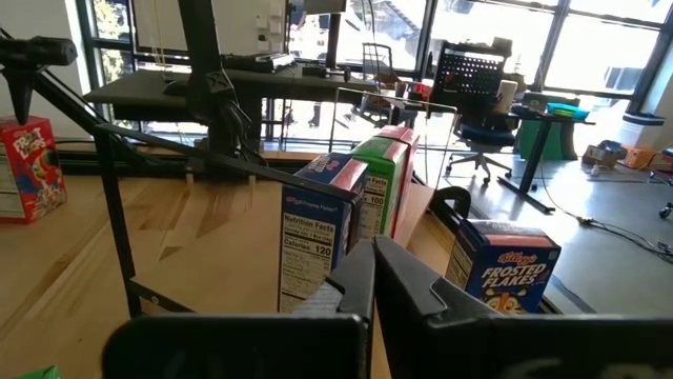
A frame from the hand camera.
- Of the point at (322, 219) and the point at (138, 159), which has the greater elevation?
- It's the point at (322, 219).
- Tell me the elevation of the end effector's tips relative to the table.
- I'd estimate 196 millimetres.
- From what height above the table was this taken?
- The camera is at 256 millimetres.
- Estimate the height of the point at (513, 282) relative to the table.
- Its height is 87 millimetres.
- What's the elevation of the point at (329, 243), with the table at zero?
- It's 134 millimetres up.
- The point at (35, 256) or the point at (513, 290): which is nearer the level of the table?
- It's the point at (35, 256).
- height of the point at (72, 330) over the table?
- Its height is 0 millimetres.
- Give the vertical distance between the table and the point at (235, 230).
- It's 45 millimetres up.
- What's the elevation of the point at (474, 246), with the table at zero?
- It's 114 millimetres up.
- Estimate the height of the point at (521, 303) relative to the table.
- It's 65 millimetres up.
